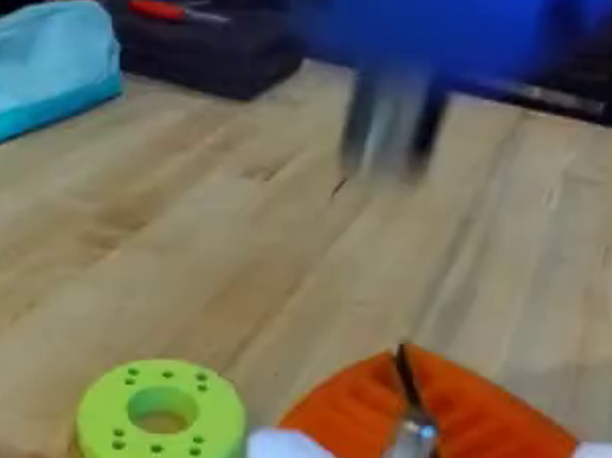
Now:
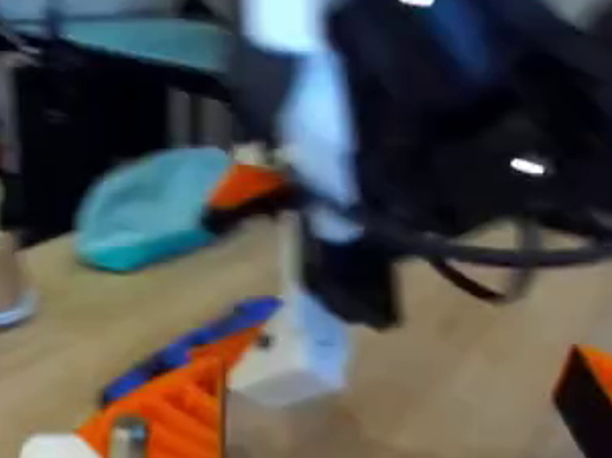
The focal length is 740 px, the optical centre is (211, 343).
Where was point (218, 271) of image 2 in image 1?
[96, 139]
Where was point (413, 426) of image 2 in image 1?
[309, 294]
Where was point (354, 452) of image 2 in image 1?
[250, 325]
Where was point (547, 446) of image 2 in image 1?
[441, 305]
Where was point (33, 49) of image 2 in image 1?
out of view
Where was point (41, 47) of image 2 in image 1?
out of view
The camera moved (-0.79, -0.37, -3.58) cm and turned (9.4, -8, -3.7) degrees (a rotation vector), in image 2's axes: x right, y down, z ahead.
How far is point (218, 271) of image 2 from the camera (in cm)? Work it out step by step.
Same point in image 1: (96, 139)
Lens distortion: small
Corrected for the turn = (96, 139) rotated by (-9.4, 8, 3.7) degrees = (211, 263)
Shift in y = 263 − 271 = -8 px, too small to triangulate
Depth ≈ 77.2 cm
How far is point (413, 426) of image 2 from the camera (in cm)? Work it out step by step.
Same point in image 1: (309, 294)
Lens distortion: small
Corrected for the turn = (309, 294) rotated by (-9.4, 8, 3.7) degrees = (417, 426)
Shift in x = 417 − 413 = 4 px, too small to triangulate
Depth ≈ 54.5 cm
